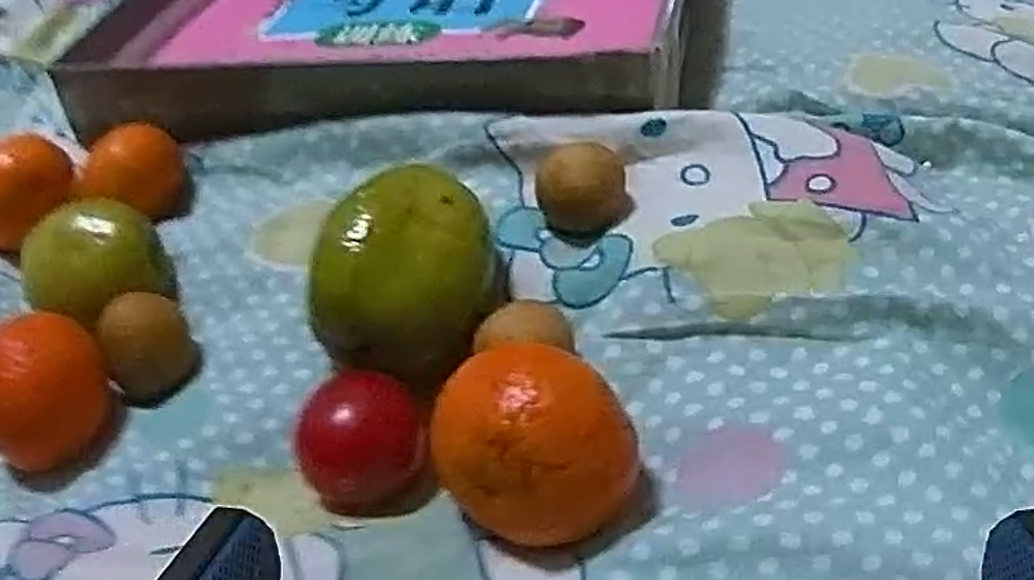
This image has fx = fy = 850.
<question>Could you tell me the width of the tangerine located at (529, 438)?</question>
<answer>~37 mm</answer>
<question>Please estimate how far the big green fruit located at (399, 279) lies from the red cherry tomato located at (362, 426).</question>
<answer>~33 mm</answer>
